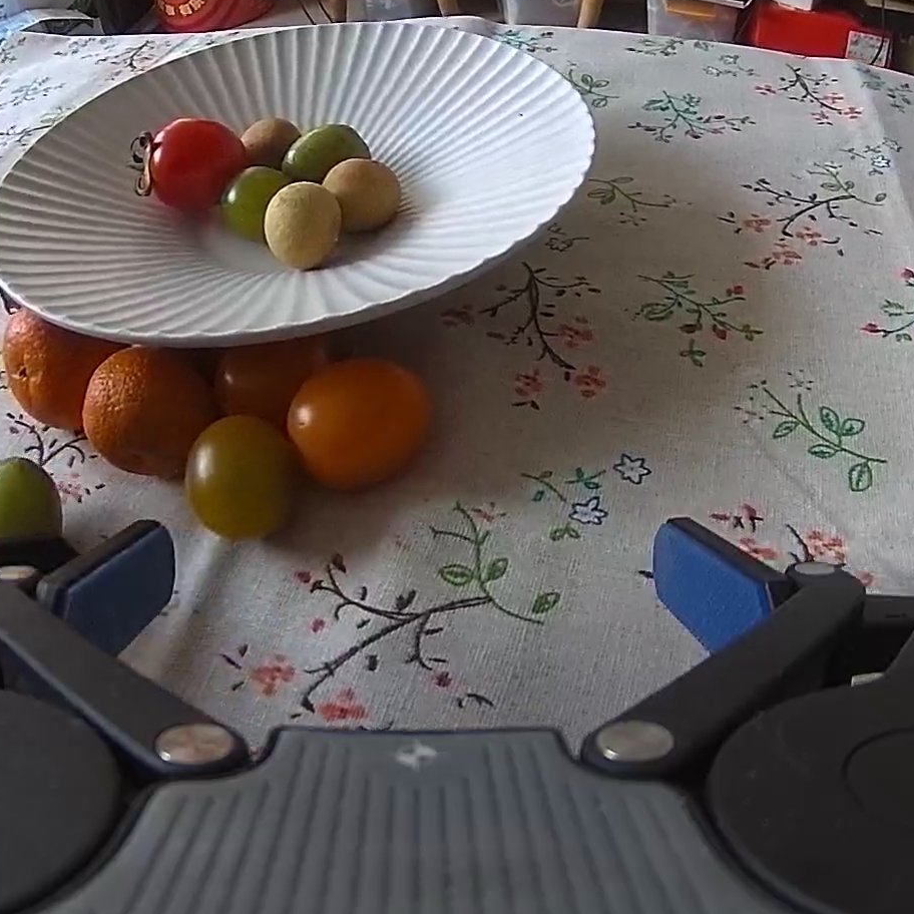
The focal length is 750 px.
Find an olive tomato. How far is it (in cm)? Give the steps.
Position in the image: (240, 476)
Endpoints: (228, 540), (254, 418)
Span in pixels = √((254 - 228)² + (540 - 418)²) = 125 px
Real span ≈ 3.1 cm
Distance from the camera = focal length × real span / span in pixels = 750 × 3.1 / 125 = 18.6 cm
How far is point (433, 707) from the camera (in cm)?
14.5
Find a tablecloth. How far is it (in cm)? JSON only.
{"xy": [871, 324], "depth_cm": 20.5}
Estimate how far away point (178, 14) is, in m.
1.321
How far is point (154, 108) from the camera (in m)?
0.294
